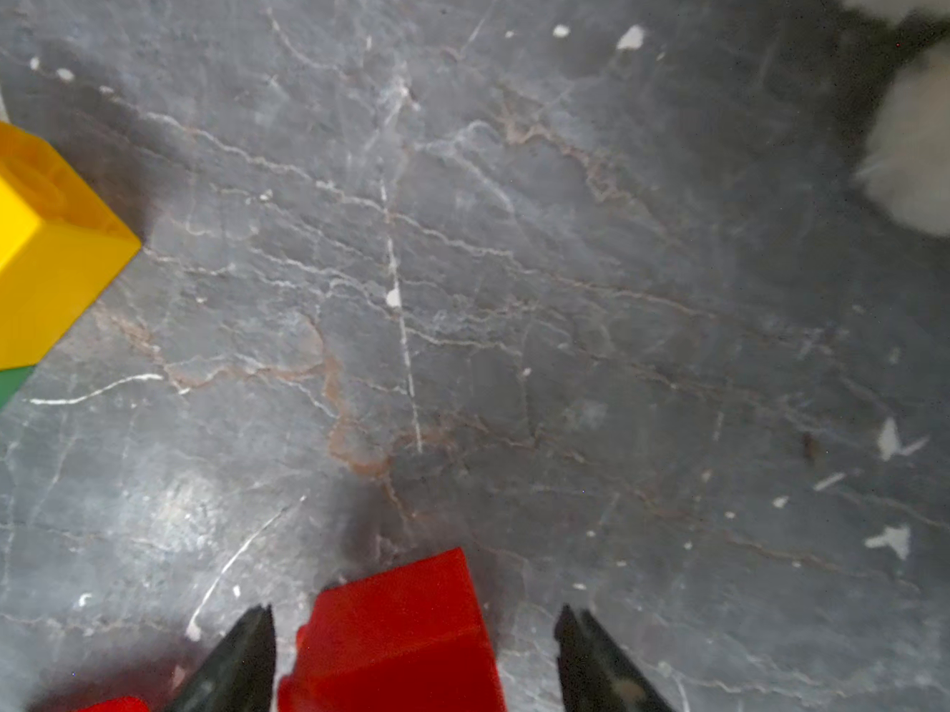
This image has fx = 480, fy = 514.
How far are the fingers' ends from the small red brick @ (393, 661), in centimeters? around 0.8 centimetres
